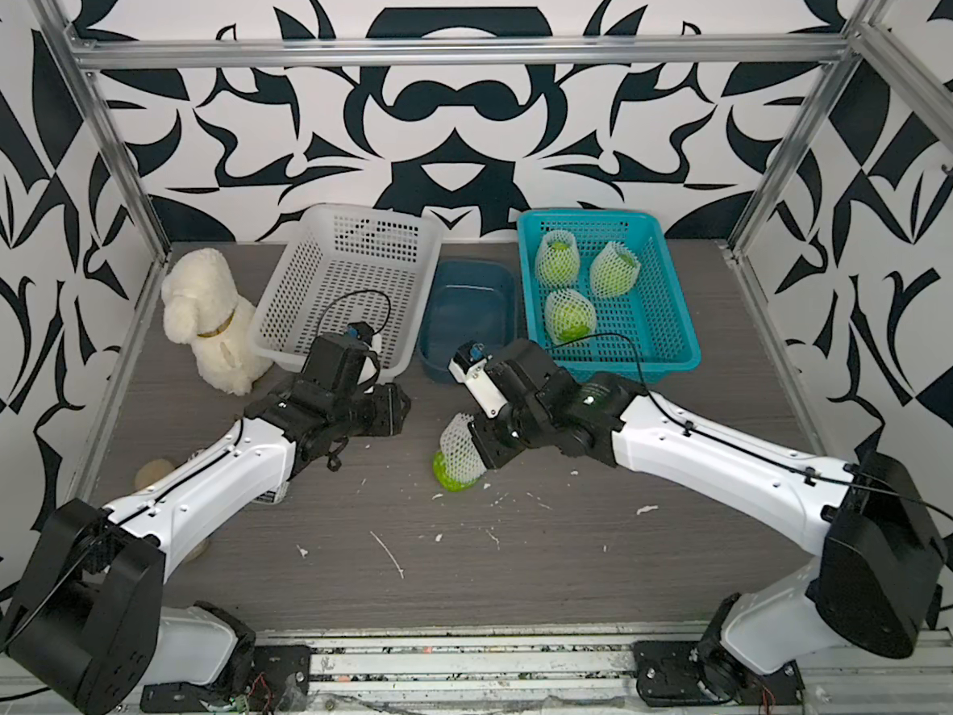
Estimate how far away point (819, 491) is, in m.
0.46
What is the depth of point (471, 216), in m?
1.22
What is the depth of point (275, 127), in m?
1.07
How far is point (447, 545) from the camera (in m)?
0.87
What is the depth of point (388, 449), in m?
0.96
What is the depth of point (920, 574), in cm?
45.7
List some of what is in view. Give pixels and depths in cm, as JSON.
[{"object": "white foam net sleeve", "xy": [558, 260], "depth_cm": 110.3}, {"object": "white foam net in tub", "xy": [614, 271], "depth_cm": 109.7}, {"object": "white plush dog toy", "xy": [201, 308], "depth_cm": 88.8}, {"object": "white perforated plastic basket", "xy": [371, 269], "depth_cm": 117.4}]
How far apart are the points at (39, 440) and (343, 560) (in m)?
0.48
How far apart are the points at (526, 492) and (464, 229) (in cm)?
55.1
